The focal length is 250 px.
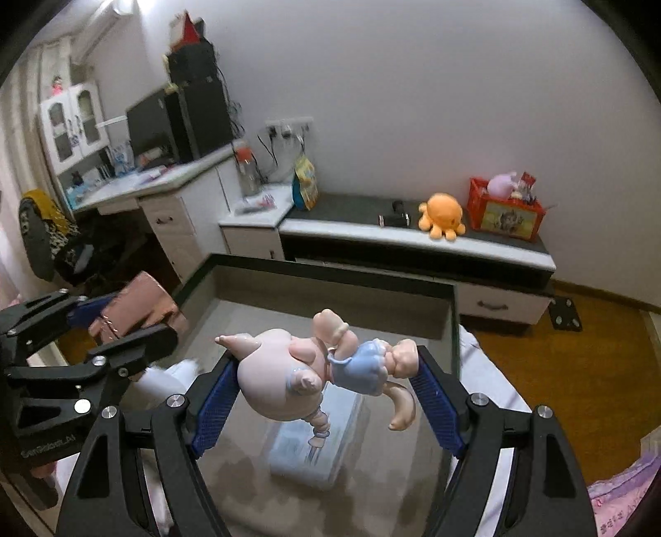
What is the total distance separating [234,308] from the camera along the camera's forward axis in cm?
29.1

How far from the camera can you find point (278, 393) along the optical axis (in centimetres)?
8.6

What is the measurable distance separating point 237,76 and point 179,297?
123.6 centimetres

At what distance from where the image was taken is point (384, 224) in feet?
3.106

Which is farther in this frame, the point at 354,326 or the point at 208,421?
the point at 354,326

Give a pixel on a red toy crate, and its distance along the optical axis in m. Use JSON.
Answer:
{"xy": [505, 209], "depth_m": 0.790}

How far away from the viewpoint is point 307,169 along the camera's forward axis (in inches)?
41.97

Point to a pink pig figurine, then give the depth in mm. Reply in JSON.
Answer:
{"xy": [288, 372], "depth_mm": 86}

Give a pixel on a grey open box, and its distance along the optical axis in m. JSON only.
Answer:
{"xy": [331, 274], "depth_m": 0.252}

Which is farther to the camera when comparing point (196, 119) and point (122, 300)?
point (196, 119)

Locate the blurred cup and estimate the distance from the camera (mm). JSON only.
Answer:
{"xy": [136, 307], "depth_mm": 112}

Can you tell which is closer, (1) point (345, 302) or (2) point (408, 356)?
(2) point (408, 356)

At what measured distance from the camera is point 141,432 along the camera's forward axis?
0.173 ft

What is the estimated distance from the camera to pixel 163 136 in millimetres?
1028

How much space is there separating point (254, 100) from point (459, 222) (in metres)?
1.080

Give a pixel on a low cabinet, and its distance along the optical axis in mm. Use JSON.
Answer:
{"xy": [412, 244], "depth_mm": 863}

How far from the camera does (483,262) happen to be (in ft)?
2.707

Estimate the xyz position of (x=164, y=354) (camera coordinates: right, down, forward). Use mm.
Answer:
(-84, 37, 110)

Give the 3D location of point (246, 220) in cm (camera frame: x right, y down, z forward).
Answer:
(-33.4, -26.8, 103.3)

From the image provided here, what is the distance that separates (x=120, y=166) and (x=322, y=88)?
5.580 feet

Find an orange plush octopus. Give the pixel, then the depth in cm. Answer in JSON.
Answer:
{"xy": [442, 216], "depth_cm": 83.5}

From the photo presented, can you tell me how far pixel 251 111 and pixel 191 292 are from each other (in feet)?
3.809

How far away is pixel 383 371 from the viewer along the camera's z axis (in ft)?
0.288
